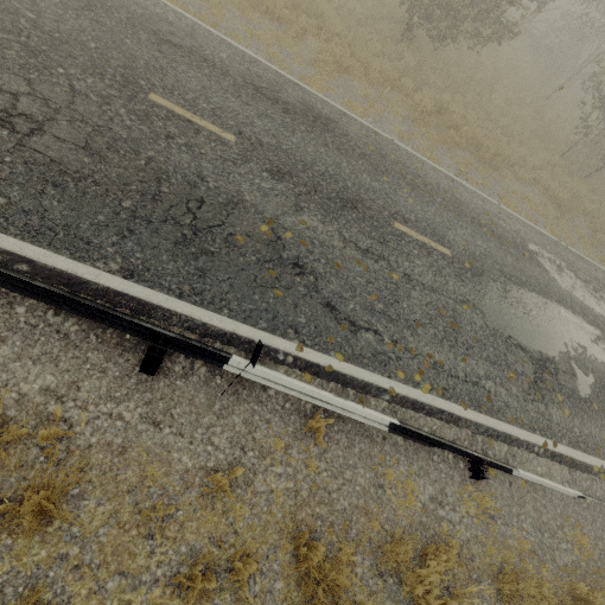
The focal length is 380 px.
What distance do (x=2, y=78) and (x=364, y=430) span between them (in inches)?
271

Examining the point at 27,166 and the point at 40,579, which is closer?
the point at 40,579

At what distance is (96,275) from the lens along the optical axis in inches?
176

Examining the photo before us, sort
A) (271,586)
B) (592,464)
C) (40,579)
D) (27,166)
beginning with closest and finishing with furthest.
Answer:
(40,579)
(271,586)
(27,166)
(592,464)

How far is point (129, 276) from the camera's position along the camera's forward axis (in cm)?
465

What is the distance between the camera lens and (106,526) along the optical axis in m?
3.34

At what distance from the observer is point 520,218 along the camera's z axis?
1165 centimetres

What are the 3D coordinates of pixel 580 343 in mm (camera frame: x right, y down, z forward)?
(6507, 998, 9056)

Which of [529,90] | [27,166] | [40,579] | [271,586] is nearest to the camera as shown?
[40,579]

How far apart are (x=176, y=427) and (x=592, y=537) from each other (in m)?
7.11

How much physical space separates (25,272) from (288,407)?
11.3 feet

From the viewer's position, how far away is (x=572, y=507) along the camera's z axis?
21.0 ft

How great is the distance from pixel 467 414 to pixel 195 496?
14.8 ft

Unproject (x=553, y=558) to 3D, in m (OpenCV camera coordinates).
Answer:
(3.81, 3.91, 5.62)

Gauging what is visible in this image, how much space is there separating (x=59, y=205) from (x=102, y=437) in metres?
2.89

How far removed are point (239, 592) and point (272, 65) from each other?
33.5 feet

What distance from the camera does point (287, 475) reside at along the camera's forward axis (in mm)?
4399

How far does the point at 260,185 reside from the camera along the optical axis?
659 cm

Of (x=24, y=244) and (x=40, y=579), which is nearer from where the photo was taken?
(x=40, y=579)

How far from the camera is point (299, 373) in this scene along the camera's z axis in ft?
17.1

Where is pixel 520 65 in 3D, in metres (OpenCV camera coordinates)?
(12.66, -13.70, 23.68)

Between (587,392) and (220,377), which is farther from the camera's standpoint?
(587,392)

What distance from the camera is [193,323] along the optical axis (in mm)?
4773
